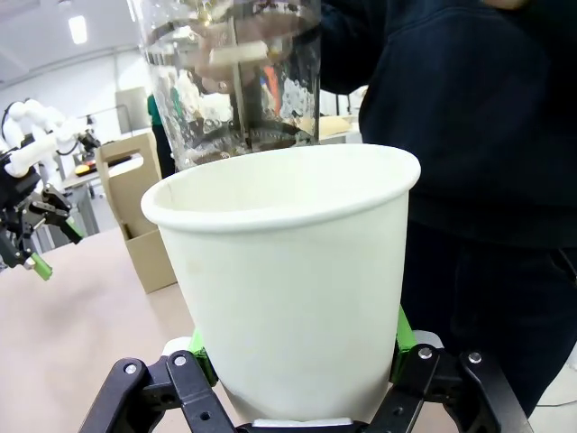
[request] Farther one, pixel (x=50, y=139) or pixel (x=161, y=247)?
[reply] Pixel (x=161, y=247) is further away.
[request] Work out how far pixel (x=17, y=331) is from the camera's viewpoint. Round it.
[reply] The camera is 38cm from pixel (x=17, y=331).
[request] Give the depth of pixel (x=328, y=106) relative to the camera. Round it.
[reply] Close to 511cm.
[request] Could you check if pixel (x=150, y=234) is closer to the camera than 100cm?
[reply] Yes.
